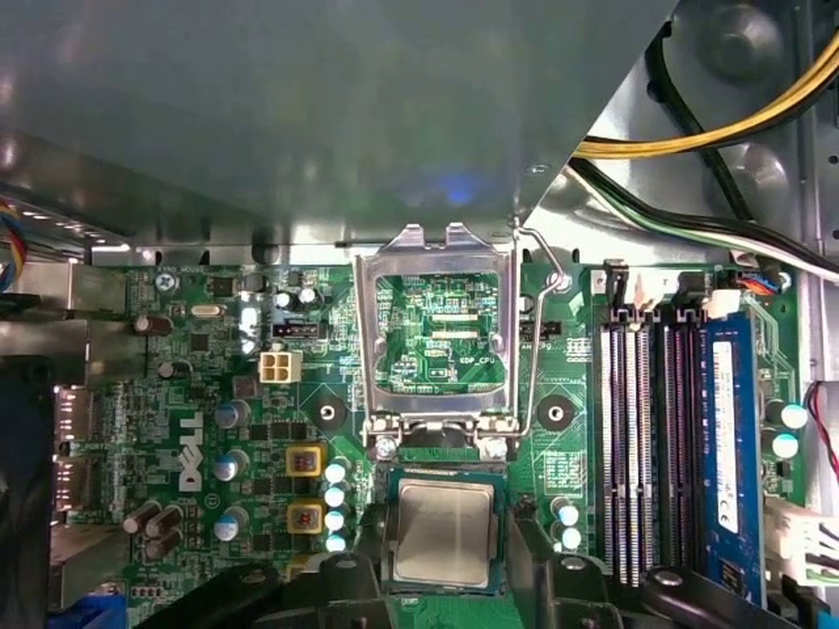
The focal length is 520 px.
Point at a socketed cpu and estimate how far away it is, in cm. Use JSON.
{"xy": [446, 531], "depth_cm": 16.2}
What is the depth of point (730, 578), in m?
0.145
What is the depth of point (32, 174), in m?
0.111
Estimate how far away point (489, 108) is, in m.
0.081
